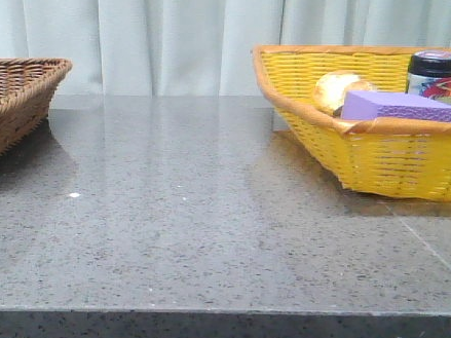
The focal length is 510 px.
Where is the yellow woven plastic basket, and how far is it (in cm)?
(434, 159), 34.0 cm
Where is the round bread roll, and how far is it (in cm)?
(331, 90), 57.7 cm
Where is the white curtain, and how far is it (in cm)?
(114, 43), 79.8 cm
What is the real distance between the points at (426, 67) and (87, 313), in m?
0.467
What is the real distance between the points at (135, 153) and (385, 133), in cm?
59.0
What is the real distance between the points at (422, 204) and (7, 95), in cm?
52.2
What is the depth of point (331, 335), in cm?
25.4
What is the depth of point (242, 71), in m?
0.815
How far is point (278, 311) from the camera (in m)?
0.252
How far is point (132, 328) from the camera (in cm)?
25.5
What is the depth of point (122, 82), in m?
0.827
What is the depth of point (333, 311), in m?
0.251
